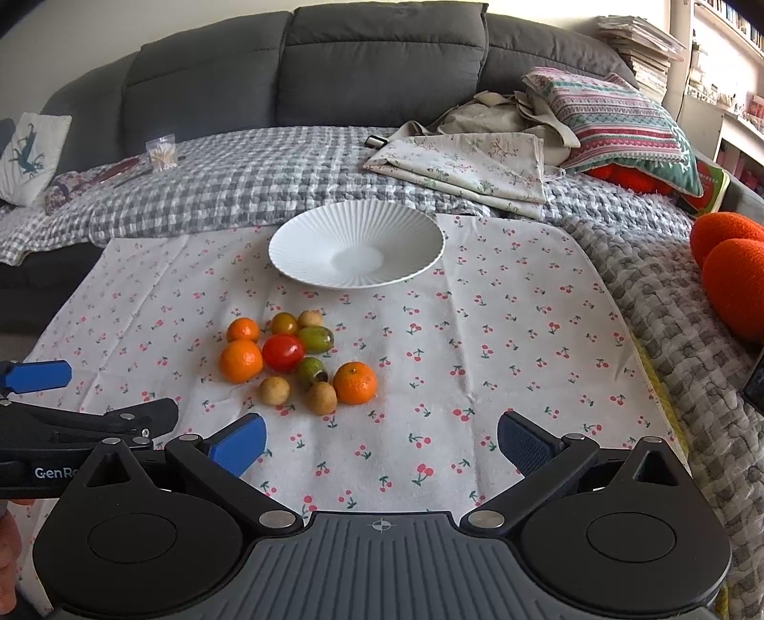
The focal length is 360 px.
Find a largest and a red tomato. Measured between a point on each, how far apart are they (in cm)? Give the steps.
Largest: at (240, 360), depth ≈ 30.0 cm
Red tomato: at (282, 353), depth ≈ 31.8 cm
Difference across the image ≈ 3.5 cm
Depth difference = 31.8 − 30.0 = 1.8 cm
Total distance = √(difference across the image² + depth difference²) = √(3.5² + 1.8²) = 3.9 cm
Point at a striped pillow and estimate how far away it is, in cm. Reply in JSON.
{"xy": [616, 124], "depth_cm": 51.4}
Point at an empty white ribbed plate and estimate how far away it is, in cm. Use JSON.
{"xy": [286, 238], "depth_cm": 44.6}
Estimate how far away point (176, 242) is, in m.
0.514
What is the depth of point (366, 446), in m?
0.273
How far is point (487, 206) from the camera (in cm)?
52.7
